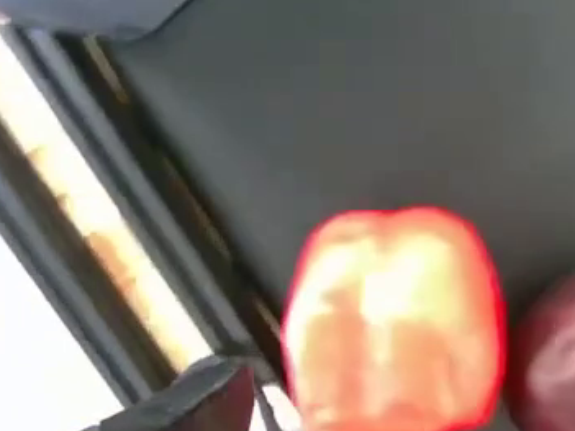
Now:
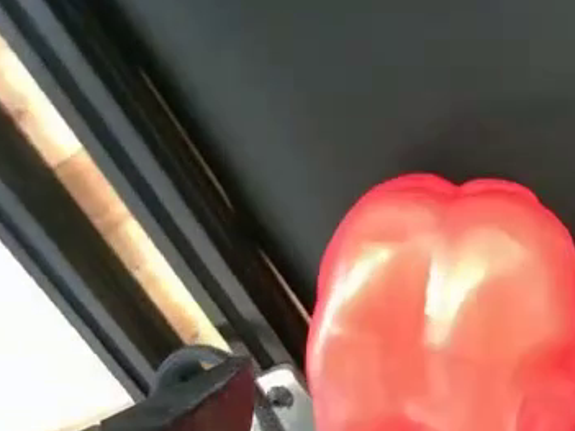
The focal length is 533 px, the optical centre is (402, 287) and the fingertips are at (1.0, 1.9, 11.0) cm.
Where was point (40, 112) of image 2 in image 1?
[83, 197]
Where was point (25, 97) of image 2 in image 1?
[73, 186]
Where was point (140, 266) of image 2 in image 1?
[149, 317]
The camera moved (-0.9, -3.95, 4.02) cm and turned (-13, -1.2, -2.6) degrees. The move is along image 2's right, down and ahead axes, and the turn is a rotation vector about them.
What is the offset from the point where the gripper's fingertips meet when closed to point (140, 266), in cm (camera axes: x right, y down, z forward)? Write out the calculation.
Same point in image 1: (149, 317)
Lens distortion: small
Corrected for the turn = (149, 317) rotated by (13, 1.2, 2.6) degrees = (160, 184)
Shift in y = 184 - 266 = -82 px
Pixels from centre = 184 - 287 = -103 px
Depth = (focal length * move down - pixels from centre * move ahead) / shift = (533 * (-3.95) - (-103) * 4.02) / (-82) = (-2105.35 - (-414.06)) / (-82) = -1691.29 / (-82) = 20.6 cm
Right of the camera = (x - centre x) * depth / focal length = (140 - 402) * 20.6 / 533 = -10.1 cm
Down from the camera = (y - centre y) * depth / focal length = (266 - 287) * 20.6 / 533 = -0.8 cm
From the fingertips = (right, down, depth) - fingertips = (-10.1, -0.8, 20.6) - (1.0, 1.9, 11.0) = (-11.1, -2.7, 9.6) cm
Would the fingertips close on that exact spot? no
